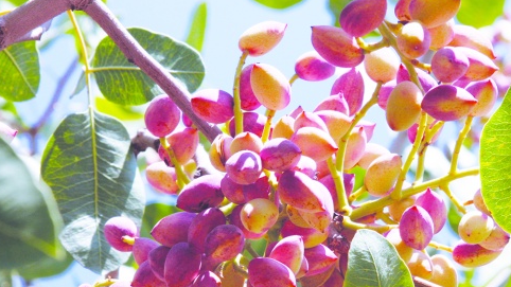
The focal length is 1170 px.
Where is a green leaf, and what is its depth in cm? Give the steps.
Location: (92, 185)
Endpoints: (86, 113), (99, 272)
Size in pixels = √((99 − 86)² + (272 − 113)²) = 160 px
True size ≈ 7.4 cm
Depth = focal length × true size ÷ size in pixels = 1170 × 7.4 ÷ 160 = 54.1 cm
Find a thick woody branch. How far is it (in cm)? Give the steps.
Location: (146, 64)
Endpoints: (89, 3), (215, 136)
Size in pixels = √((215 − 89)² + (136 − 3)²) = 183 px
True size ≈ 8.0 cm
Depth = focal length × true size ÷ size in pixels = 1170 × 8.0 ÷ 183 = 51.1 cm
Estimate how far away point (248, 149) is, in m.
0.459
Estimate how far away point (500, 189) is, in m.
0.448
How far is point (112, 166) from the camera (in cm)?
55.1
